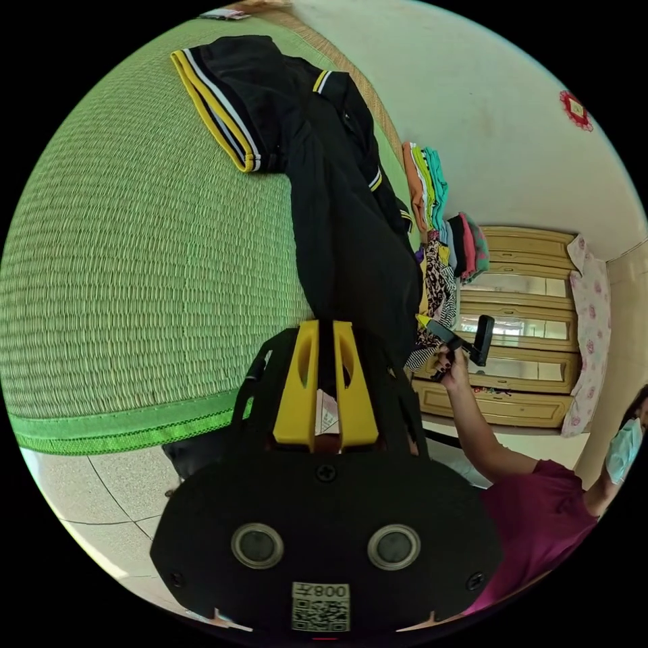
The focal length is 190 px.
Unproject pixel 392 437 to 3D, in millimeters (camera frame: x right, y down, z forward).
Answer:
(24, 39, 60)

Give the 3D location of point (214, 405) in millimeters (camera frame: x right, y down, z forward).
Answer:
(-82, 55, 118)

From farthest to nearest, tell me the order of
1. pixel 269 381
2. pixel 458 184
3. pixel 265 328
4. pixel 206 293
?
pixel 458 184, pixel 265 328, pixel 206 293, pixel 269 381

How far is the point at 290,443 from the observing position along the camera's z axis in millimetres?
61

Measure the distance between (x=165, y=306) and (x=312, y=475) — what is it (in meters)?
0.119

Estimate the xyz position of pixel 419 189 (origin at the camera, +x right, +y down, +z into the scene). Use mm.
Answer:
(379, -573, 589)

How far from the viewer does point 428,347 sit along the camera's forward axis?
74.2 centimetres

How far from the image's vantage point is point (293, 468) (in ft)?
0.156

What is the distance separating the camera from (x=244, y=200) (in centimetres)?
12.4

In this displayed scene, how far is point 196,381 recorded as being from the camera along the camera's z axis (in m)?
0.108

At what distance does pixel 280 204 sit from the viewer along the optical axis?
15.3cm

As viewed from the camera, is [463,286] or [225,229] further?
[463,286]

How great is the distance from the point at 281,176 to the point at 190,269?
0.129m

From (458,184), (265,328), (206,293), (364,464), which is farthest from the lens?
(458,184)

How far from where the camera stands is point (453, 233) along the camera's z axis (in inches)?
39.37

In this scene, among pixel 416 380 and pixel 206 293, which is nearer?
pixel 206 293

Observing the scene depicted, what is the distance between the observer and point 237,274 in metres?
0.131

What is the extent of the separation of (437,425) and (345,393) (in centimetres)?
186.8

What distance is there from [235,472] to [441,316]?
87.6 centimetres

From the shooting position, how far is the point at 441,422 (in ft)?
4.688

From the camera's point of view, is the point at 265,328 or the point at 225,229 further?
the point at 265,328

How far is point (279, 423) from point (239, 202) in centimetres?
15.7

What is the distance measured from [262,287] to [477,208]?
68.65 inches
